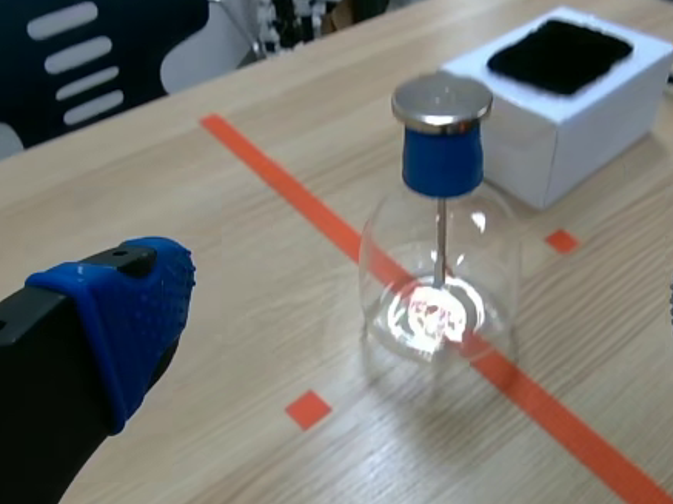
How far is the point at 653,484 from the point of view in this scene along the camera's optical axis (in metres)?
0.29

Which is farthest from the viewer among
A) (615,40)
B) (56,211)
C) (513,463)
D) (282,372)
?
(56,211)

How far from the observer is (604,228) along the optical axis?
0.43 meters

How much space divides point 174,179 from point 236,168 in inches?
2.02

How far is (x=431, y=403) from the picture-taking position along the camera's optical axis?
0.34 m

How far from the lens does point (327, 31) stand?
2.23 metres

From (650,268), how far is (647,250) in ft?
0.06

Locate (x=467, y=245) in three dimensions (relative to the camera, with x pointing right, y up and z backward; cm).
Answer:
(6.6, 0.3, -30.2)

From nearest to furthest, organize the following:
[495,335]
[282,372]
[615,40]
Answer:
1. [495,335]
2. [282,372]
3. [615,40]

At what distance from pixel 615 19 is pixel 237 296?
554 mm

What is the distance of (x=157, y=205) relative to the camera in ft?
1.61

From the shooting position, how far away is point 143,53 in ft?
3.45

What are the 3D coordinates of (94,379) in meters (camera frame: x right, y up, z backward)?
(-0.037, -0.020, -0.094)

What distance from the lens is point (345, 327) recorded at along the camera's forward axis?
15.07 inches

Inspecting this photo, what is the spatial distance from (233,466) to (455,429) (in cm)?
12.0

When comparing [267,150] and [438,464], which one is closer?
[438,464]

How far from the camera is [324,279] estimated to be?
0.42 m

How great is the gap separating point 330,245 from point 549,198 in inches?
6.53

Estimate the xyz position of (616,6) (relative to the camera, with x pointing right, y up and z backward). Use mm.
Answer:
(332, 290, -701)

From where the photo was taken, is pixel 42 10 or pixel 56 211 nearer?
pixel 56 211

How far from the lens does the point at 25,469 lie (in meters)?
0.08

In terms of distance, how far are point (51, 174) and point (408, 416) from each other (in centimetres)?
38.2

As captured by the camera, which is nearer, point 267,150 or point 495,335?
point 495,335
